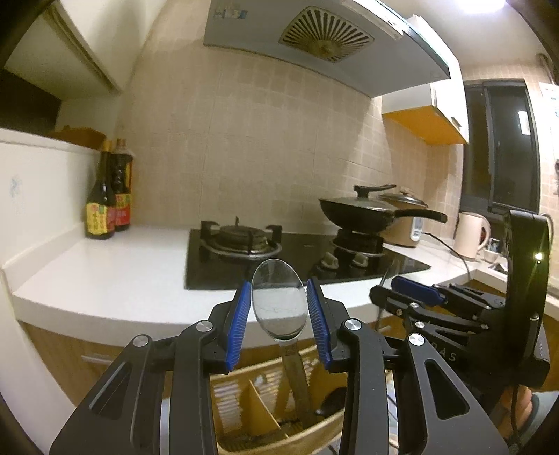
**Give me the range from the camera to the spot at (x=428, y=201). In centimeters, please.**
120.2

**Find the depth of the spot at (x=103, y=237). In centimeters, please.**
44.5

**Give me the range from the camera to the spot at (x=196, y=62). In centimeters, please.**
60.2

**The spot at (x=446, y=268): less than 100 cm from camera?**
yes

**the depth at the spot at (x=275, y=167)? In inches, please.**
32.7

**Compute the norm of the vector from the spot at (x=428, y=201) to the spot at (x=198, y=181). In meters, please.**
1.395

